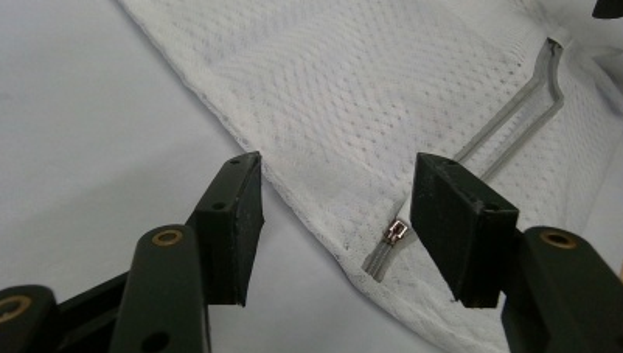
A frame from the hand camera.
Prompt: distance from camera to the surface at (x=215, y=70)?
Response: About 0.148 metres

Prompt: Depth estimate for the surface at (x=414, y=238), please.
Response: About 0.150 metres

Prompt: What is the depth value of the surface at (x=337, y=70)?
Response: About 0.174 metres

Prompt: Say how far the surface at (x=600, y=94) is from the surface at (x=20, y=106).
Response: About 0.362 metres

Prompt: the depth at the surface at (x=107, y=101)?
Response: About 0.130 metres

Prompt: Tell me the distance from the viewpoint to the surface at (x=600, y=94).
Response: About 0.264 metres

